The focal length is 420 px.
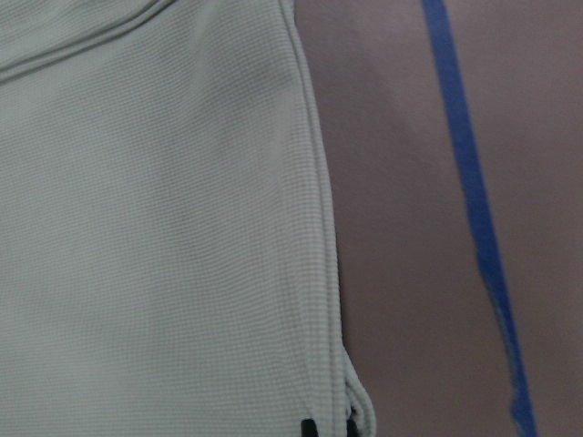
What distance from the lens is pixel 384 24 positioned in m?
0.199

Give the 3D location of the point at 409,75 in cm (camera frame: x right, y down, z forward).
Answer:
(5.4, -6.6, 19.6)

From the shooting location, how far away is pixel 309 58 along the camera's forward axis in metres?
0.206

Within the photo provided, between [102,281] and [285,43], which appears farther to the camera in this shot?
[102,281]

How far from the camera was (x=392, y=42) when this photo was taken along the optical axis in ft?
0.650

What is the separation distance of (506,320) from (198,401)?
0.491 feet

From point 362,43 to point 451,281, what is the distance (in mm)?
119

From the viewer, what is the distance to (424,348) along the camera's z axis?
19.4cm

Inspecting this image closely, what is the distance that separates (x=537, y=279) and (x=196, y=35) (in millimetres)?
199

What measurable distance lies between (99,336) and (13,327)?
0.058 meters

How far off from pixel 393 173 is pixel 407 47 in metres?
0.059

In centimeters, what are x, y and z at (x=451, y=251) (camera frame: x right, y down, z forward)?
(7.2, 1.6, 19.2)

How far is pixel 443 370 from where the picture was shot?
19.2 centimetres

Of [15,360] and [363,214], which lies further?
[15,360]

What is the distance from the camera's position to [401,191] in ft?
0.646

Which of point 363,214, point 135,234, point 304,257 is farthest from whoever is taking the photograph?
point 135,234

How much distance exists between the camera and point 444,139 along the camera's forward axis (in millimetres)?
193

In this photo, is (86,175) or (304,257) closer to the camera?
(304,257)

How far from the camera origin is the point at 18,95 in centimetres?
23.8

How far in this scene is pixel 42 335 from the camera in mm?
236

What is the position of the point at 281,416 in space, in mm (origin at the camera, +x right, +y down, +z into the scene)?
(-5, 89, 188)

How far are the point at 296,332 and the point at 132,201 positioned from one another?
11.2 cm

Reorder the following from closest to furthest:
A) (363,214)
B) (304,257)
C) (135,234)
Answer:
(304,257) → (363,214) → (135,234)
